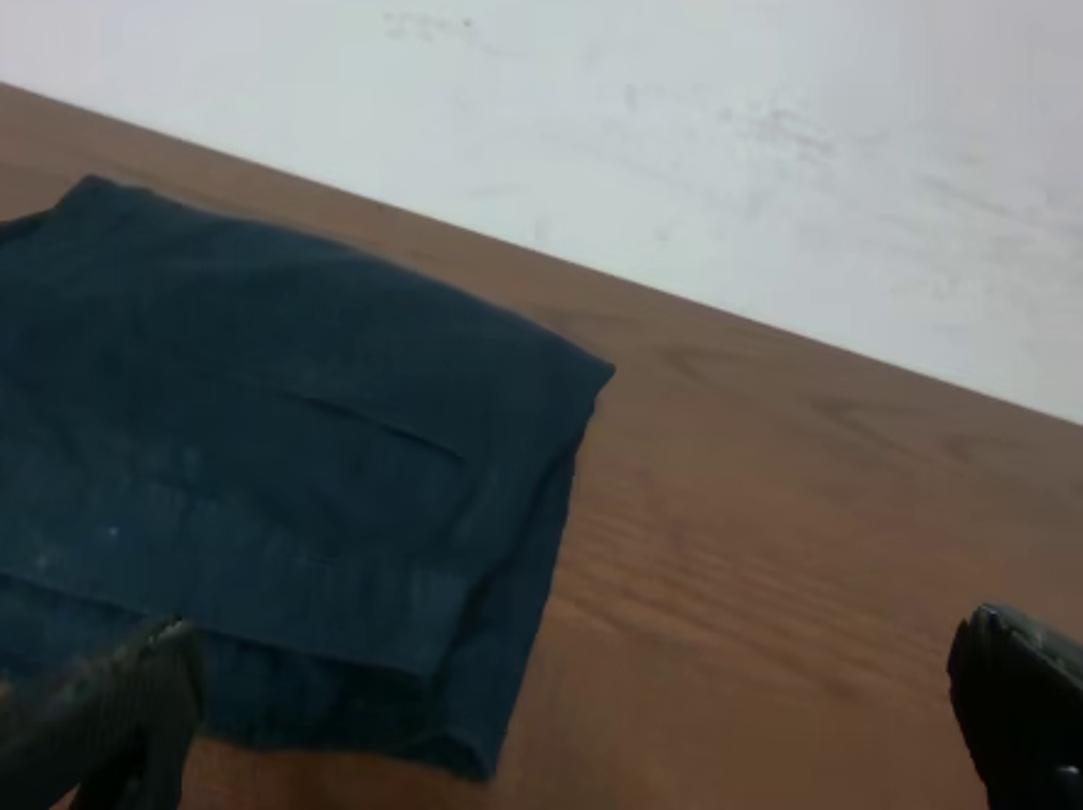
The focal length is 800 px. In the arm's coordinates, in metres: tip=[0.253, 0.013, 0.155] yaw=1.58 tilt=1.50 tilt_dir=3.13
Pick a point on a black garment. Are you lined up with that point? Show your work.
Black garment: at (168, 413)
Spot straight below the gripper: below the image
Error right in the image ≈ -0.115 m
Error up in the image ≈ 0.169 m
Image right, in the arm's axes = (cos(yaw), sin(yaw)) = (cos(1.58), sin(1.58)) = (-0.009, 1.000)
Image up, in the arm's axes = (-sin(yaw), cos(yaw)) = (-1.000, -0.009)
Move = error right · image right + error up · image up = -0.115 · (-0.009, 1.000) + 0.169 · (-1.000, -0.009) = (-0.168, -0.117) m
Goal = tip + move = (0.253, 0.013) + (-0.168, -0.117) = (0.085, -0.104) m
Distance to move = √((-0.168)² + (-0.117)²) = 0.205 m
Lined up (within 0.02 m)? 0.205 ≥ 0.02, so no
